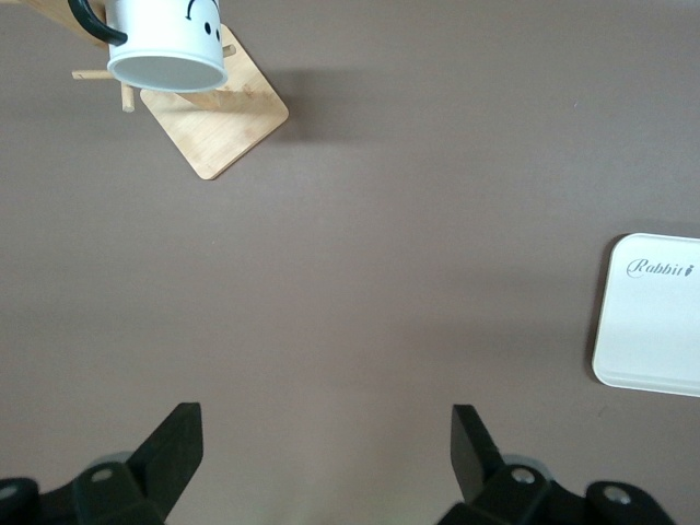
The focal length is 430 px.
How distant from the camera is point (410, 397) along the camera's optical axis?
0.636 meters

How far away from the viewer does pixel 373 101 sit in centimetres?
59.0

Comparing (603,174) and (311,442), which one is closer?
(603,174)

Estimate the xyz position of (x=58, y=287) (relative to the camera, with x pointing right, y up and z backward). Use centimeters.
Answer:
(-46.1, -3.1, -65.6)

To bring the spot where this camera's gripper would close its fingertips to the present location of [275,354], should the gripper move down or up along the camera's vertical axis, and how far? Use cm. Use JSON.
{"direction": "down", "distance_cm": 7.1}

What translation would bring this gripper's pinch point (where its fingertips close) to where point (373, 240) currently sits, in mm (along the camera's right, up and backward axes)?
(39, 101, -448)

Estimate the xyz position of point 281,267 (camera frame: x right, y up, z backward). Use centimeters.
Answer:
(-10.6, 0.0, -62.7)

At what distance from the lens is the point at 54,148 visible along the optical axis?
24.82 inches

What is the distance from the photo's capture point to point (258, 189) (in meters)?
0.616

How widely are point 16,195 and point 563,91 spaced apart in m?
0.814

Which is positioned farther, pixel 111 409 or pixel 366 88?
pixel 111 409

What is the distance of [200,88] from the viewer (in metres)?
0.402

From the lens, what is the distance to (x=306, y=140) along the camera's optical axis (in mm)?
603

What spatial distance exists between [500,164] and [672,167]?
23.0 centimetres

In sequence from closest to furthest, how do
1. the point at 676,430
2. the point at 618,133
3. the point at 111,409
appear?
the point at 618,133
the point at 676,430
the point at 111,409

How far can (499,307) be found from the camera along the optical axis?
2.003 ft

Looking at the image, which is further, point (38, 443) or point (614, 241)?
point (38, 443)

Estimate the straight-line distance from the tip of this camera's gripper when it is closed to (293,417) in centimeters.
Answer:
52.4

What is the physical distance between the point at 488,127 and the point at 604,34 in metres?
0.189

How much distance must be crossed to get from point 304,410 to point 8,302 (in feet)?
1.640

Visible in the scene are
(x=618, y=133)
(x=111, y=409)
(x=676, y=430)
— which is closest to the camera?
(x=618, y=133)

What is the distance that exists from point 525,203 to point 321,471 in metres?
0.507

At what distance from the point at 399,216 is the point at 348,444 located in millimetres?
358

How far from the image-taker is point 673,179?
57.3 centimetres

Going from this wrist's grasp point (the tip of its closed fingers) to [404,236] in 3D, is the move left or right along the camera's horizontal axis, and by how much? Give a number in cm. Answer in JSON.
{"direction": "right", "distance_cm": 8.3}

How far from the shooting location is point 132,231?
63.7cm

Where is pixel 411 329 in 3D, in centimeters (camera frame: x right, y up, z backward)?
(8.6, -9.2, -62.4)
